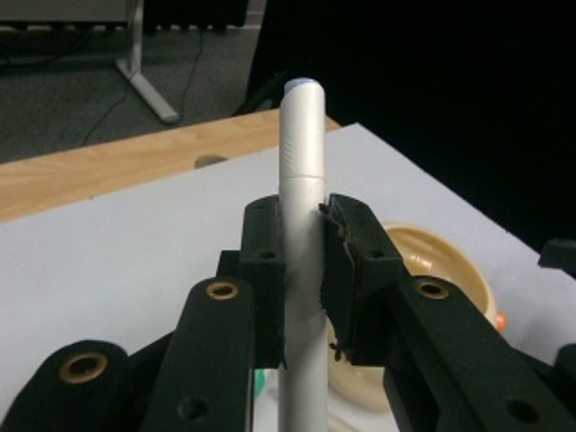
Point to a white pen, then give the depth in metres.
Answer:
(303,162), 0.090 metres

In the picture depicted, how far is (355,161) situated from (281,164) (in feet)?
1.42

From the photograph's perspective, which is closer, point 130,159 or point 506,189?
point 130,159

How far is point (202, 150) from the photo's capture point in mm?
472

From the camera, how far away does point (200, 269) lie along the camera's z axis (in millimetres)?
320

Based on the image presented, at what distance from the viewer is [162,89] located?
1769 millimetres

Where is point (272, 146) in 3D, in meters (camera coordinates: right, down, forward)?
(-0.021, -0.093, 0.524)

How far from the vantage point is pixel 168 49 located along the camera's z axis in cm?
207.7

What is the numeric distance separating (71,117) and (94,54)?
561 millimetres

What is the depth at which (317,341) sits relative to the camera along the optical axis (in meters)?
0.09

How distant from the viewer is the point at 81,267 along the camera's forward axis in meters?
0.29

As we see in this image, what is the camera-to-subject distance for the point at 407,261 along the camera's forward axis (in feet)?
0.97

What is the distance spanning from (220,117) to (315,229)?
173.0 centimetres

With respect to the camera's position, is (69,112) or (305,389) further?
(69,112)

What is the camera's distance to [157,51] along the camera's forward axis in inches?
79.87

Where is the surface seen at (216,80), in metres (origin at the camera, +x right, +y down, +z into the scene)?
(-0.366, -0.696, 1.985)

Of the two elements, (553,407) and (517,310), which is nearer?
(553,407)

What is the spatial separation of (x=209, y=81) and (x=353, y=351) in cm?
203.4
